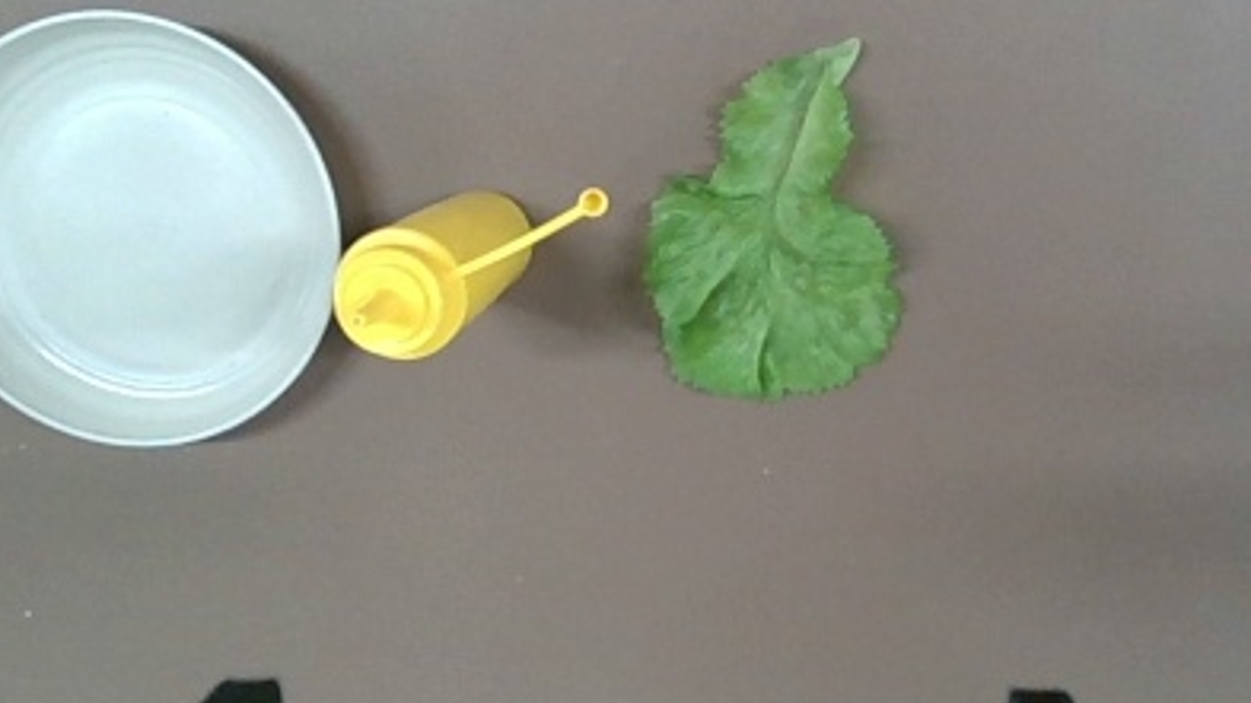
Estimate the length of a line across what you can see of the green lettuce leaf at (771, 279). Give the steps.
True span ≈ 13.9 cm
Endpoints: (741, 93), (790, 391)
Span in pixels = √((790 - 741)² + (391 - 93)²) = 302 px
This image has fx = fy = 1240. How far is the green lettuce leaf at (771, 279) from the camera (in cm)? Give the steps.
Distance = focal length × true span / span in pixels = 1240 × 13.9 / 302 = 57.1 cm
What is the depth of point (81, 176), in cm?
56.8
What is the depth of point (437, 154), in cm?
56.7
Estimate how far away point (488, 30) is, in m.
0.556
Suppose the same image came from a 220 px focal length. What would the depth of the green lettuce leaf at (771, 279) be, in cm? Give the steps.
Distance = focal length × true span / span in pixels = 220 × 13.9 / 302 = 10.1 cm
